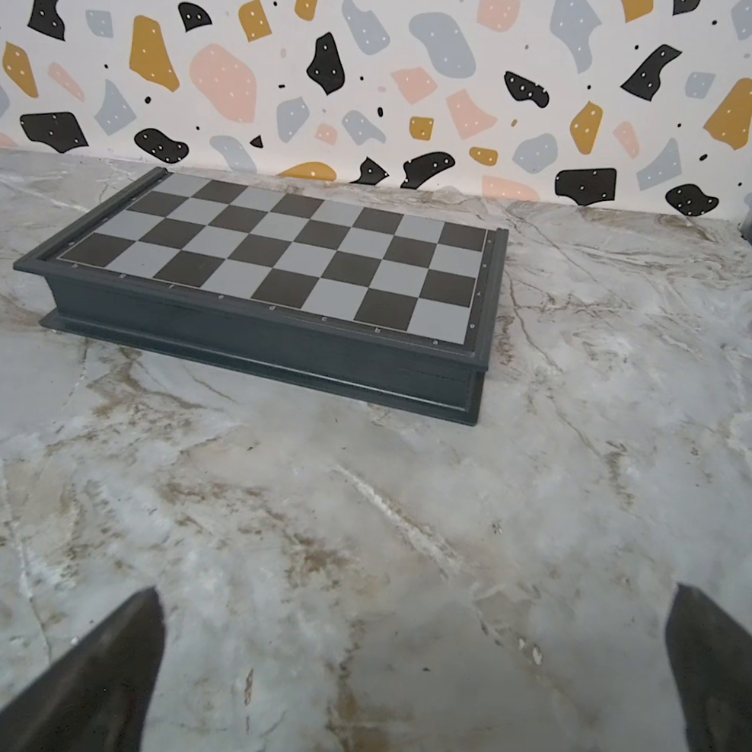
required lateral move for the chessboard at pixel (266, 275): left
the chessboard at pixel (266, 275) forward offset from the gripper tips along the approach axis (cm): 19.5
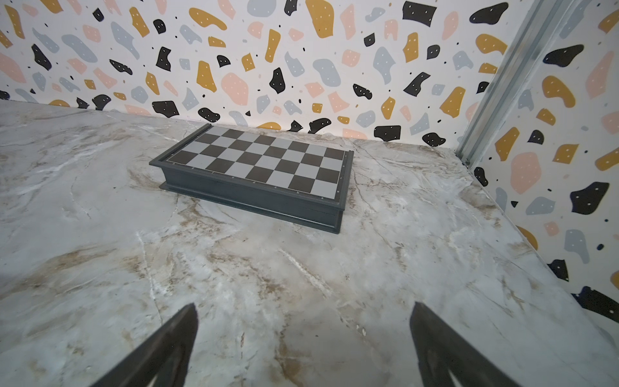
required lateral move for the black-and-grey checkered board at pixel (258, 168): left
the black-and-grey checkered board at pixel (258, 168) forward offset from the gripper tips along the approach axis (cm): 20.1
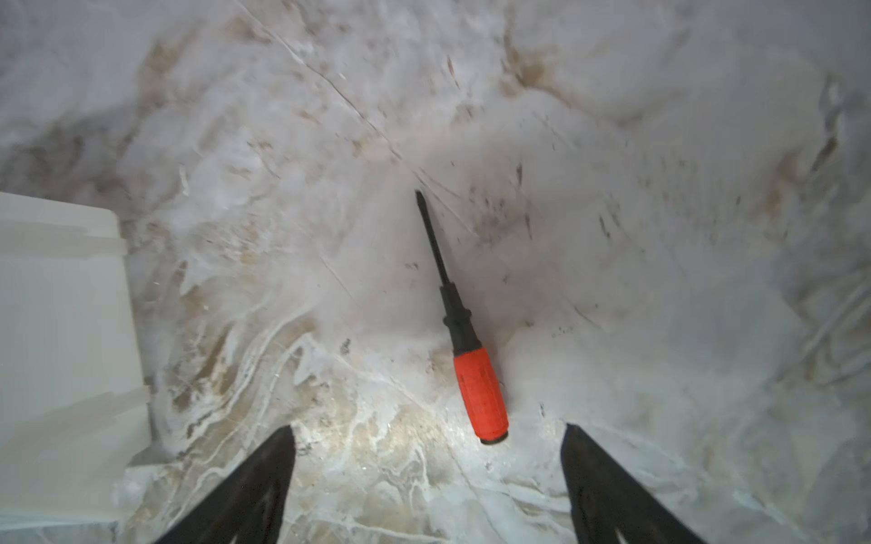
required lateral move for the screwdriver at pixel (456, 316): right
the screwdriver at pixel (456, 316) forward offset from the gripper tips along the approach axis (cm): 6.6
